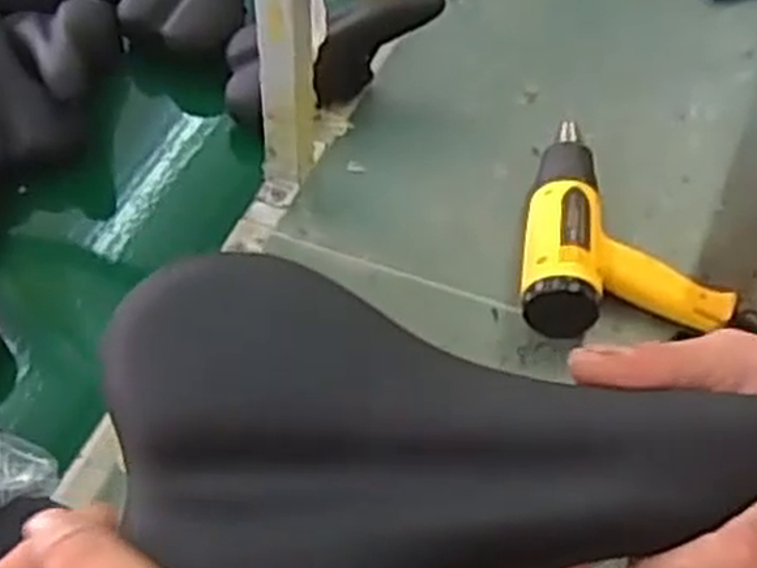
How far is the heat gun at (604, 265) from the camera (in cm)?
100.6
